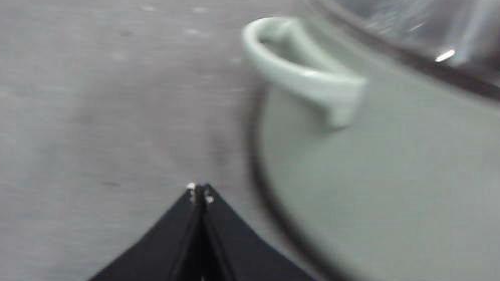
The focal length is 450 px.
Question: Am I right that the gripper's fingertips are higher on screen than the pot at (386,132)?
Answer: no

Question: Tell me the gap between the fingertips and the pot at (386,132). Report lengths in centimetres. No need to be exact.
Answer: 11

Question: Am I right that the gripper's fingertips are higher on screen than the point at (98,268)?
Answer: yes

